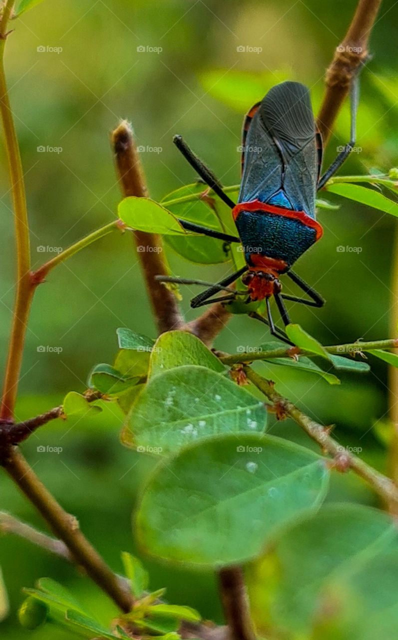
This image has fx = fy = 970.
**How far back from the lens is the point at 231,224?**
7.0 cm

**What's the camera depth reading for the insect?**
7.4 cm

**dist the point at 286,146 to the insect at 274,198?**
0.5 cm

